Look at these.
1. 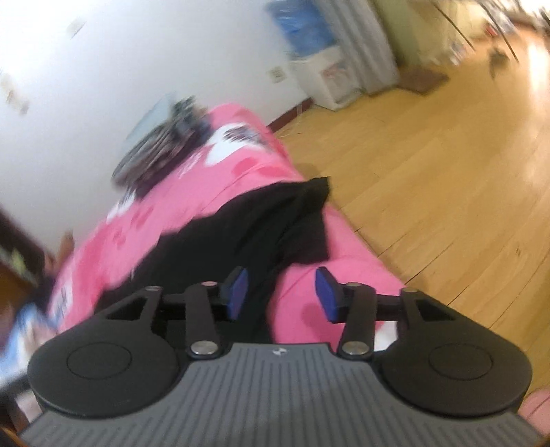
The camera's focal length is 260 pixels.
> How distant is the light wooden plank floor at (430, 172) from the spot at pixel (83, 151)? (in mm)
~1746 millimetres
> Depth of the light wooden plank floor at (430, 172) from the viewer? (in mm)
~830 millimetres
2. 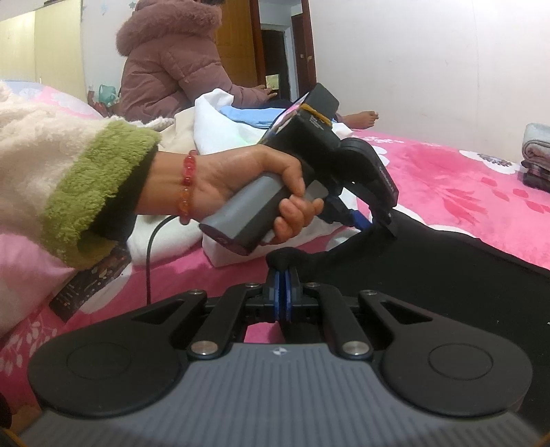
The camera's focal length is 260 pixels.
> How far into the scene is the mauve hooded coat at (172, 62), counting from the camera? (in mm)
~569 millimetres
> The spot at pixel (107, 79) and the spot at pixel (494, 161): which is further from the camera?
The spot at pixel (107, 79)
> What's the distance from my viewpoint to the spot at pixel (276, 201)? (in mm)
~231 millimetres
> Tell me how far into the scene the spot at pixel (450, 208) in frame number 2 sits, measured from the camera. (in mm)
~347 millimetres
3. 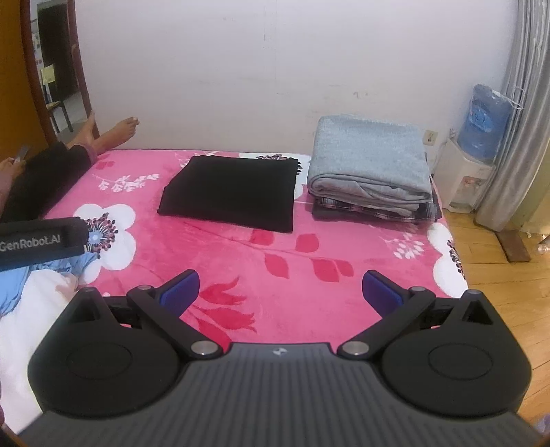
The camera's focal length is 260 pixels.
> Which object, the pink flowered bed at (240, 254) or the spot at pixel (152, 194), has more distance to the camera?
The spot at pixel (152, 194)
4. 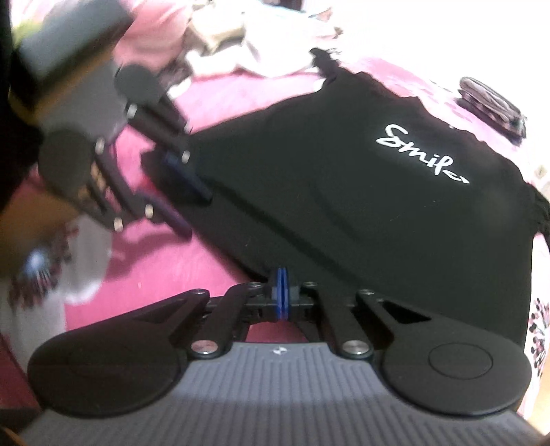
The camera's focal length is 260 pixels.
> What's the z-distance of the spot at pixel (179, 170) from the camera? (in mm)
~221 millimetres
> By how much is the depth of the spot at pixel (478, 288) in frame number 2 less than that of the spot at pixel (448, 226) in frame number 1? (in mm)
476 millimetres
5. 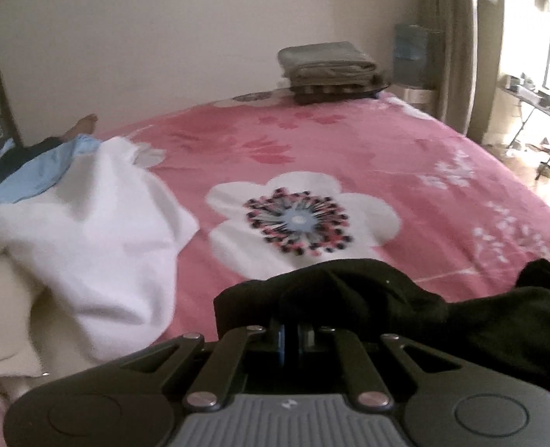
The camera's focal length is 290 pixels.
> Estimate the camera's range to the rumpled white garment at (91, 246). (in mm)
~221 millimetres
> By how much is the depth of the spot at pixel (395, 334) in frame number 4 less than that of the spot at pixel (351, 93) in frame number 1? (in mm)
1285 millimetres
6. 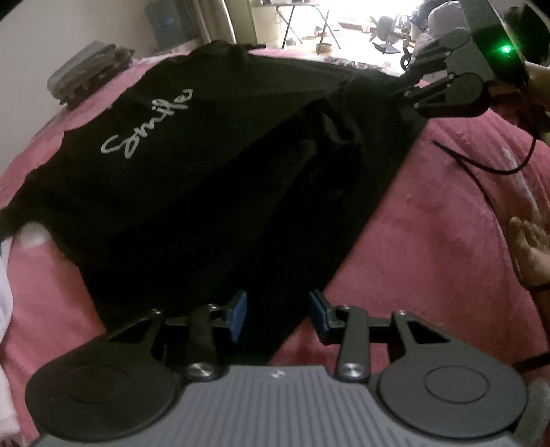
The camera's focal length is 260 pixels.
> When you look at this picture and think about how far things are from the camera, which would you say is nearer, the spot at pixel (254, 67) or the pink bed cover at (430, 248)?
The pink bed cover at (430, 248)
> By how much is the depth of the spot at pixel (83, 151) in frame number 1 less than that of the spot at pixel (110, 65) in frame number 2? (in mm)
387 millimetres
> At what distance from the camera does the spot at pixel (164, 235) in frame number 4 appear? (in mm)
~218 millimetres
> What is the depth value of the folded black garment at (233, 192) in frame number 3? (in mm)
~573 millimetres
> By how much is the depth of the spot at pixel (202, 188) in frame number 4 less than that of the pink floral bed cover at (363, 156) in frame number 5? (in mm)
234 millimetres
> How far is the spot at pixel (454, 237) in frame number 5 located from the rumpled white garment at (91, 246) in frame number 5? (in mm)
~399 millimetres
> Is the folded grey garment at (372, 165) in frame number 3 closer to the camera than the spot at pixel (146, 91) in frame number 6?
No
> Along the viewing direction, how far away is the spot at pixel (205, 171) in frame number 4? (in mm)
~275 millimetres
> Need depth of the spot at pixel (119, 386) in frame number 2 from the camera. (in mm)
~40 millimetres
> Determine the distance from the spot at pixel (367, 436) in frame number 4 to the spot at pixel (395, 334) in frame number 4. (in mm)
~34 millimetres
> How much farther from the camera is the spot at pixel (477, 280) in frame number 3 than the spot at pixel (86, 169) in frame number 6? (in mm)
722 millimetres
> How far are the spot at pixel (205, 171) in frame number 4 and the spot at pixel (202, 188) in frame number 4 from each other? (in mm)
~42 millimetres
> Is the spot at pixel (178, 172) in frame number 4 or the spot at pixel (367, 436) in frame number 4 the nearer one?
The spot at pixel (367, 436) in frame number 4
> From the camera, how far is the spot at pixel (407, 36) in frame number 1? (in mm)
~1074 millimetres
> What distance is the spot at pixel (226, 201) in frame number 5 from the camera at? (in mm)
~402 millimetres
